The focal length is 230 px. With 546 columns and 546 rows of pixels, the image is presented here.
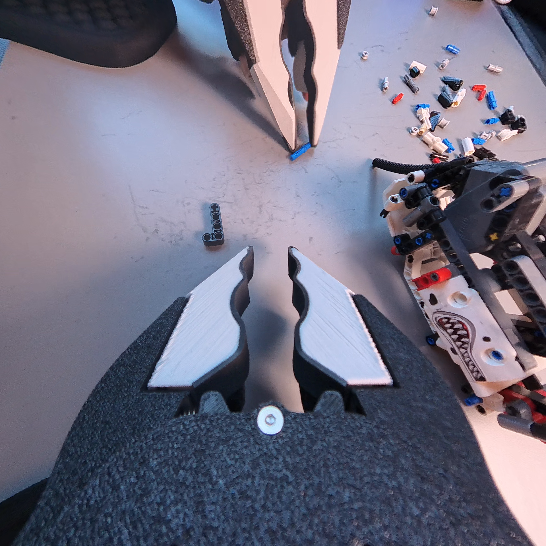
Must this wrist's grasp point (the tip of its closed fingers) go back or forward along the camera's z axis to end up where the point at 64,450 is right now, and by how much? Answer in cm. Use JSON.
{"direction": "back", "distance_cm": 10.1}

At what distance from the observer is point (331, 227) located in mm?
186

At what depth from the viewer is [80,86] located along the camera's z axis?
0.659 feet

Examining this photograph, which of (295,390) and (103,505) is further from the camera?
(295,390)

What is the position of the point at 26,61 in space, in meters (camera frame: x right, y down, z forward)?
(-0.218, -0.187, 0.202)

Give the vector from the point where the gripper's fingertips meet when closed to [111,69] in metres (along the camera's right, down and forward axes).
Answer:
(-0.149, -0.173, 0.059)

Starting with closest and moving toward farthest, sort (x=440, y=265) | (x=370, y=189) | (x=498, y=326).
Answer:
(x=498, y=326)
(x=440, y=265)
(x=370, y=189)

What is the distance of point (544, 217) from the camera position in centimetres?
11.4

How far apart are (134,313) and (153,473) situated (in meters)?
0.125

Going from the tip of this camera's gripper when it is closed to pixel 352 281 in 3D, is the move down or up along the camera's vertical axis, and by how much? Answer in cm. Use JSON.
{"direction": "down", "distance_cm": 2.1}

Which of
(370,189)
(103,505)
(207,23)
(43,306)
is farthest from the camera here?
(207,23)

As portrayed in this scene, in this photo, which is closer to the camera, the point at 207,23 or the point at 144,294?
the point at 144,294

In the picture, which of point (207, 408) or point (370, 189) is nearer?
point (207, 408)

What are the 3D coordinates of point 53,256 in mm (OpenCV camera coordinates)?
(-148, -11, 154)

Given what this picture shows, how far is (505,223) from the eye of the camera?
10.9 cm

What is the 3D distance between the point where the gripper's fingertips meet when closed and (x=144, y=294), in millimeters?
91

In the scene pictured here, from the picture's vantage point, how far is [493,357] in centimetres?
12.2

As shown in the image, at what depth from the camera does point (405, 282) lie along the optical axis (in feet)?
0.581

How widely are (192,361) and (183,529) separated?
0.036m

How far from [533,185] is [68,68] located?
347 millimetres

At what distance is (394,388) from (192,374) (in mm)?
56

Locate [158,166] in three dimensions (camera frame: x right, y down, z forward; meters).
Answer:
(-0.093, -0.086, 0.185)

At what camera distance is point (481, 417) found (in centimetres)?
15.2

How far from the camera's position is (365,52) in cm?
25.7

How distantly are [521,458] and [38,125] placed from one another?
16.61 inches

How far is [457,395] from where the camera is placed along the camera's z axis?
155 mm

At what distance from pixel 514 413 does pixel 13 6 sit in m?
0.480
